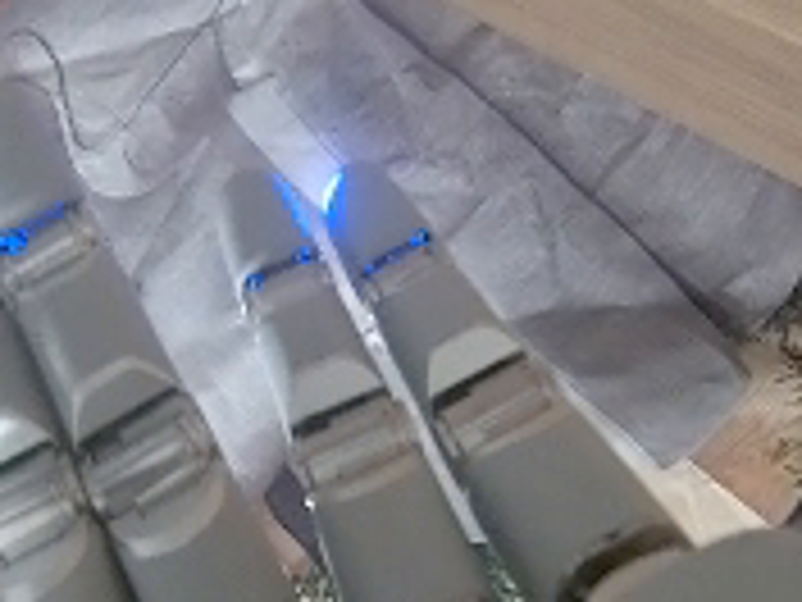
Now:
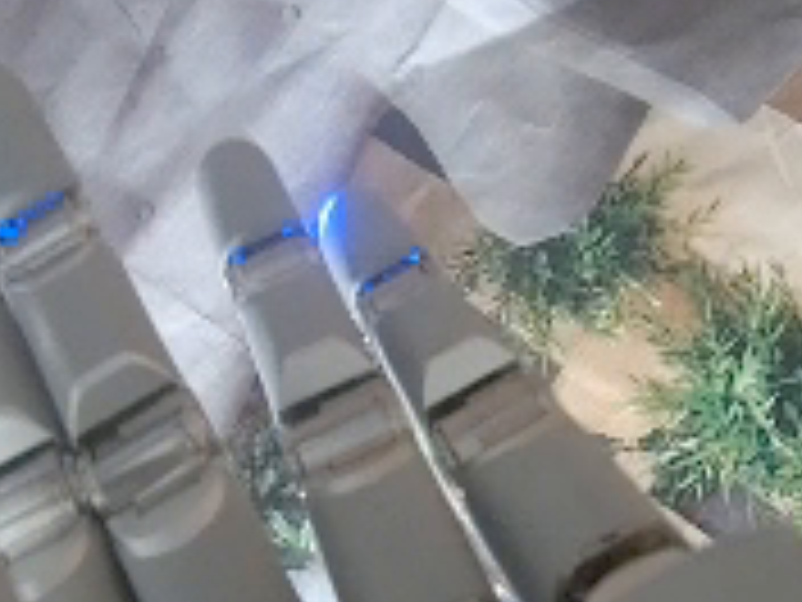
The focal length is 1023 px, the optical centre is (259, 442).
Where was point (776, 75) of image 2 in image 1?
[698, 433]
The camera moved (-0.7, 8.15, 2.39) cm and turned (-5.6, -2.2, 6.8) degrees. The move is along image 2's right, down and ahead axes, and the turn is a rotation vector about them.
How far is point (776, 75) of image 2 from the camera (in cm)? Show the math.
Match in image 1: (698, 433)
Lens distortion: small, but non-square pixels can throw off triangulation
Depth by eye ≈ 51.2 cm
